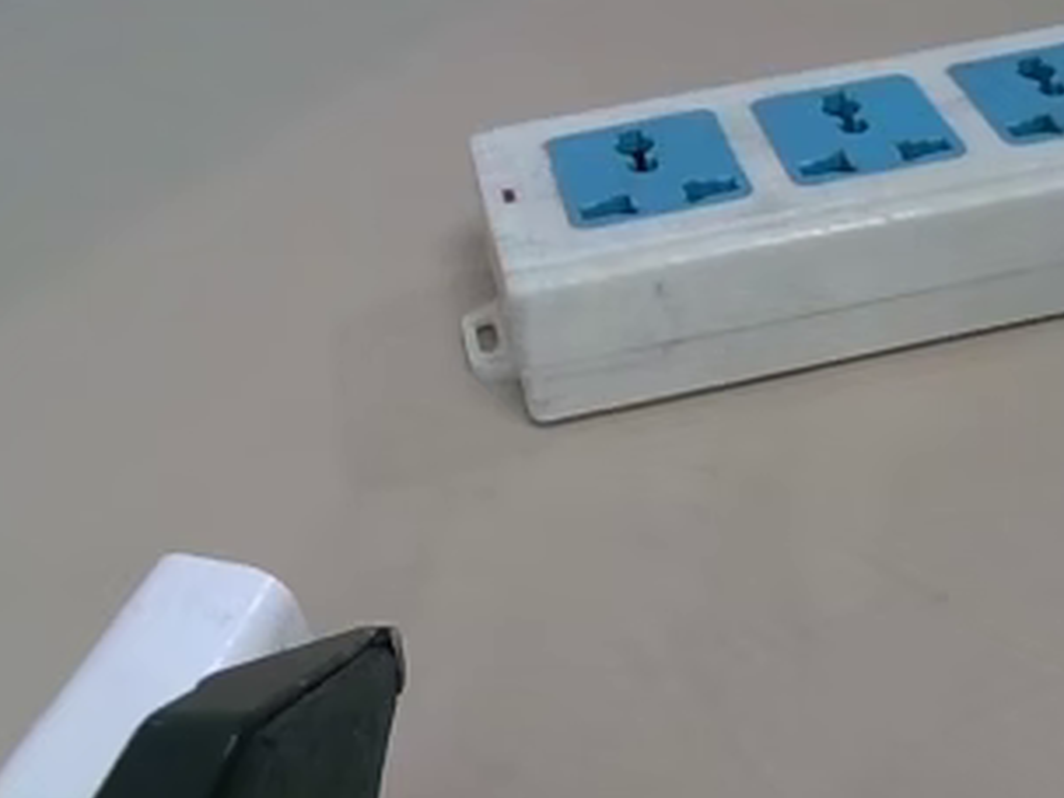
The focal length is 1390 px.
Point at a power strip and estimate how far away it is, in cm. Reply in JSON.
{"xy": [743, 232], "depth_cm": 24.1}
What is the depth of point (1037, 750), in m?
0.210
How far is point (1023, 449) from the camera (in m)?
0.255
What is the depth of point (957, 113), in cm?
26.3
